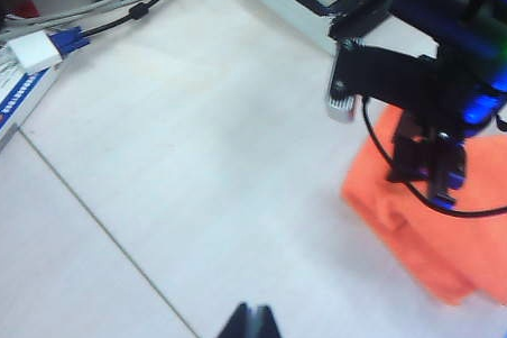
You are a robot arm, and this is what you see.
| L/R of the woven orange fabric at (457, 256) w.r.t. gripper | Right |
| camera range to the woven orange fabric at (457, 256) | 48.8cm |
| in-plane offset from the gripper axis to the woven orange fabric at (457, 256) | 15.3cm to the right / 28.0cm down |
